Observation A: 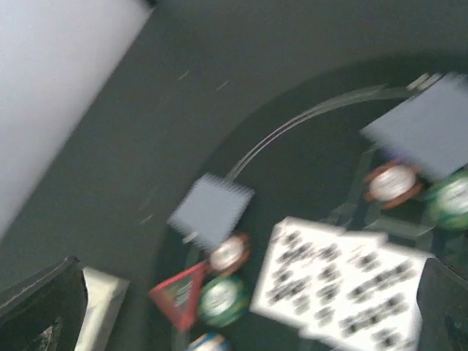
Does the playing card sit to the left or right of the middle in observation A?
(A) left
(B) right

B

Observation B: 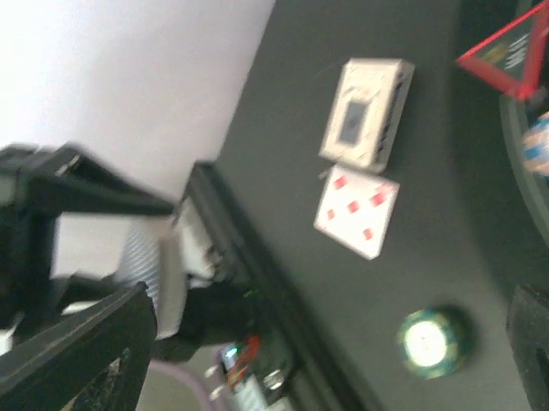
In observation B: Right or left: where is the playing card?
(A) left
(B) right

B

